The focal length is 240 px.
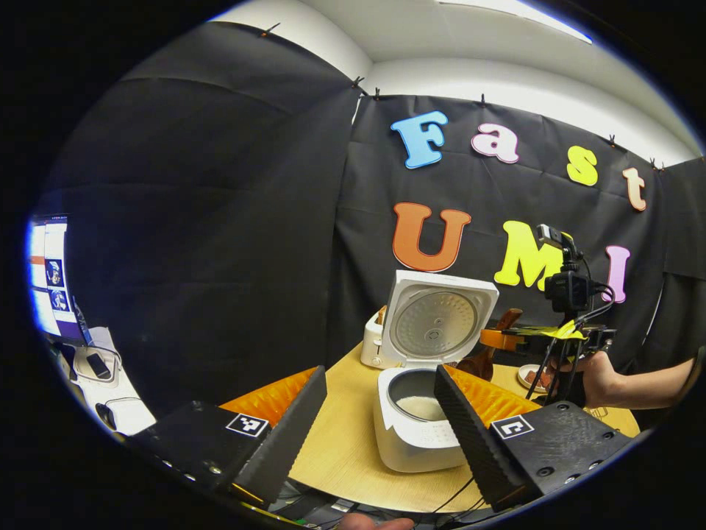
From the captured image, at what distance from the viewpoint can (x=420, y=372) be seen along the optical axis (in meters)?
0.421

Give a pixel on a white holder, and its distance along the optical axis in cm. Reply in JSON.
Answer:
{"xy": [373, 341], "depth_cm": 63.6}

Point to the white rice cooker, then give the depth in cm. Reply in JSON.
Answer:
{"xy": [412, 442], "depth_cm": 20.9}

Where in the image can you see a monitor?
(49, 275)

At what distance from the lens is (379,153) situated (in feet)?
3.008

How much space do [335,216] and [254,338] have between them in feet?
2.085

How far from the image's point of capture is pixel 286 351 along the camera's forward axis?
0.850 metres

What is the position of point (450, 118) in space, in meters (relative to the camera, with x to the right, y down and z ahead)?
(0.402, -0.758, 0.798)

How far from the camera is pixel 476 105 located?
74.3cm

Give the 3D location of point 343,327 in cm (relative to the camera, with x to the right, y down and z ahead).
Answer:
(-4.6, 30.7, 99.4)

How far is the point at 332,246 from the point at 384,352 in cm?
61.4

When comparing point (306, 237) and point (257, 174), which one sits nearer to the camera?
point (257, 174)

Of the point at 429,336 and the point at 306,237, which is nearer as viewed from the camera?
the point at 429,336

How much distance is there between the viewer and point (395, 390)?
396mm

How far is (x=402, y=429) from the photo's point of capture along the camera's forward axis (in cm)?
23.7

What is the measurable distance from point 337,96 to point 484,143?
67.8 cm

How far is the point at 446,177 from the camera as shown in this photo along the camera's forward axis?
0.832 metres

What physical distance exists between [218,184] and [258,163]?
15.5cm

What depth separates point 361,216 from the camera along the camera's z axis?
0.941m

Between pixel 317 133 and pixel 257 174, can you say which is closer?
pixel 257 174
